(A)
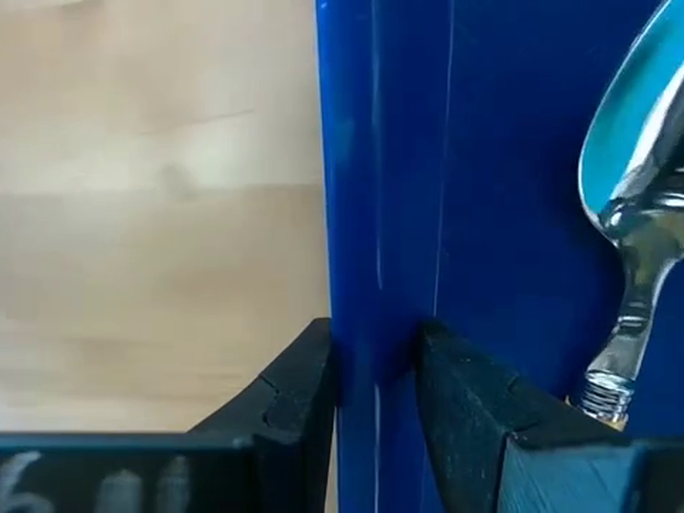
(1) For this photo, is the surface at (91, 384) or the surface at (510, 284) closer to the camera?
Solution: The surface at (510, 284)
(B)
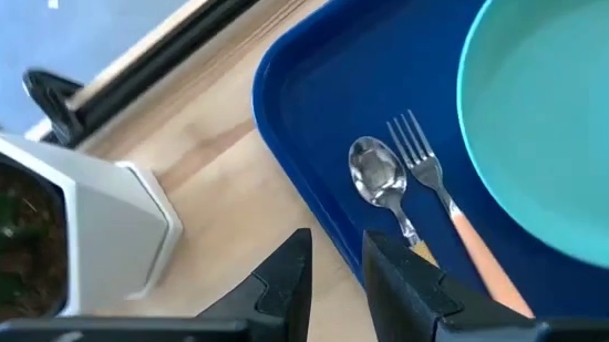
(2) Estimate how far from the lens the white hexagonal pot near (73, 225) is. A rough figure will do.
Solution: Approximately 8 inches
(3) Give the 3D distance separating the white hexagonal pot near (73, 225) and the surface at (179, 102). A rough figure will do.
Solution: Approximately 7 inches
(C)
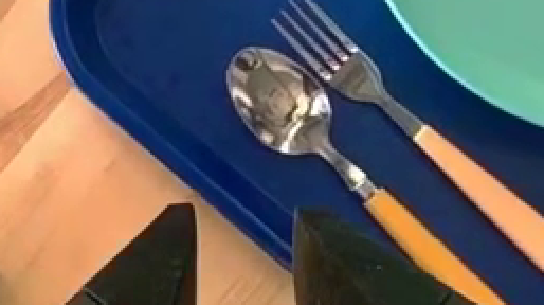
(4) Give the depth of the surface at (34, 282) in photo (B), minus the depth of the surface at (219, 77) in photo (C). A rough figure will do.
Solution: -6 inches
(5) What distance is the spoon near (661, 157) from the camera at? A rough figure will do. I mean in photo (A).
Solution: Approximately 3 inches
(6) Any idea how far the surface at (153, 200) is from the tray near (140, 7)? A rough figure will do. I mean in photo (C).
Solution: Approximately 4 inches
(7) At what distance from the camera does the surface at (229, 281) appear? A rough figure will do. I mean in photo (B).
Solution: Approximately 13 inches
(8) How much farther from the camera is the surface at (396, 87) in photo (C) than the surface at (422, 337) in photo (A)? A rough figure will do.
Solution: 11 inches
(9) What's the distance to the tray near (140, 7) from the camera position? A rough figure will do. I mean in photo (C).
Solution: Approximately 15 inches
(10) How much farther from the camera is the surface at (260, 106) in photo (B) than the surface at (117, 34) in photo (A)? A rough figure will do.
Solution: 8 inches
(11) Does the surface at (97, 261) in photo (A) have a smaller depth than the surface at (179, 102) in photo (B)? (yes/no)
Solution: Yes
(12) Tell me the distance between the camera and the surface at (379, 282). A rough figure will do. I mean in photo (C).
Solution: Approximately 3 inches
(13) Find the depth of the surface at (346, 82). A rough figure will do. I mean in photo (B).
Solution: Approximately 12 inches
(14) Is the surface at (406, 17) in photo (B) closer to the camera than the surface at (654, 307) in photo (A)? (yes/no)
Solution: No
